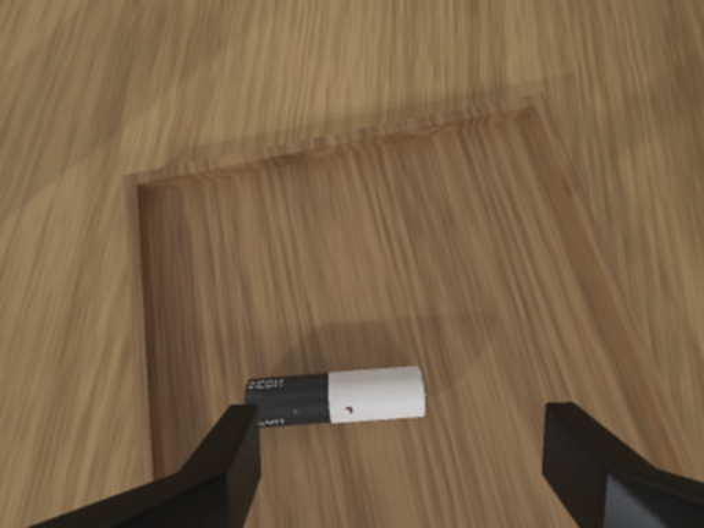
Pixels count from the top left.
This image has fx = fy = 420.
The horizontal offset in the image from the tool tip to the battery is 1.7 cm to the left.
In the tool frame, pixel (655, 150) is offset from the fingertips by 13.2 cm to the right, 7.9 cm up and 11.6 cm forward.
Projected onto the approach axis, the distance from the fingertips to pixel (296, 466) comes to 5.8 cm.
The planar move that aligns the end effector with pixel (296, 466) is 3.3 cm to the left and 4.5 cm down.
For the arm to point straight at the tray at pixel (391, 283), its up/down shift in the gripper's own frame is 2.0 cm up.
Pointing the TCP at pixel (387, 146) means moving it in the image up.
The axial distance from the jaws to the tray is 8.8 cm.
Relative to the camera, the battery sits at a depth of 15.2 cm.
